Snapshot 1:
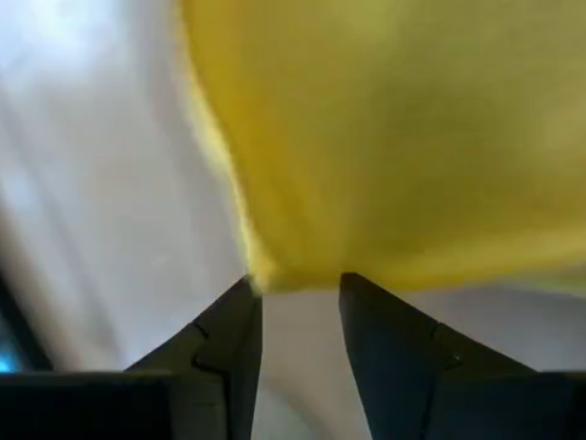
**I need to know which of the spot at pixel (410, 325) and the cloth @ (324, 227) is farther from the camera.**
The cloth @ (324, 227).

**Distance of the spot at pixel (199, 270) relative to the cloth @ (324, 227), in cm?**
6.6 centimetres.

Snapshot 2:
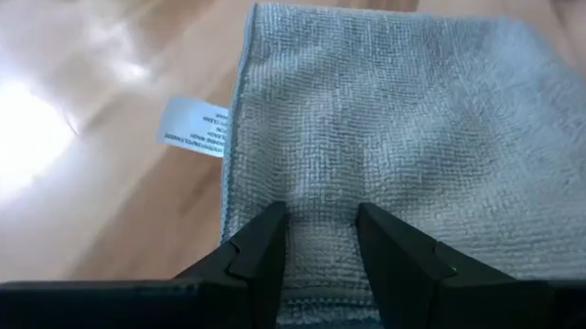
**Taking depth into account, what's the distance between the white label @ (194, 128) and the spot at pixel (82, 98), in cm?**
5.6 centimetres.

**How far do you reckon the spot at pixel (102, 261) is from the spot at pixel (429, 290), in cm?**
9.3 centimetres.

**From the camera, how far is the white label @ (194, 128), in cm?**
12.8 centimetres.

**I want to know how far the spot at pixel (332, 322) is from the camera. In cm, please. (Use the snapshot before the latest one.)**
14.2 centimetres.

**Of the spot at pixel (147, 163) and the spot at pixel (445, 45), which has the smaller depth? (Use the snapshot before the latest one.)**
The spot at pixel (445, 45).

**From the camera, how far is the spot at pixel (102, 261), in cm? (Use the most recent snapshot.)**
9.6 centimetres.

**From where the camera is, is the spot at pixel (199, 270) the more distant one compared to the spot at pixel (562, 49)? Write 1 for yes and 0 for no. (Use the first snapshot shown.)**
1

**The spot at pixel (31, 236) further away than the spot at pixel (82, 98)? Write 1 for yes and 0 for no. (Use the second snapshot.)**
0

